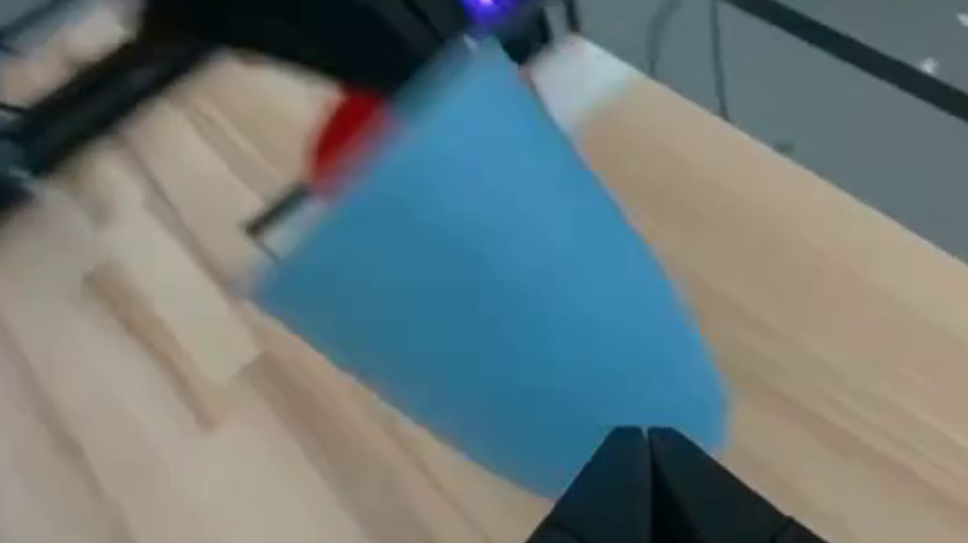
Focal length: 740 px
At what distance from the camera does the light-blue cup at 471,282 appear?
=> Approximately 14.3 centimeters
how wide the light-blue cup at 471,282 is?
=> Approximately 6.5 centimeters
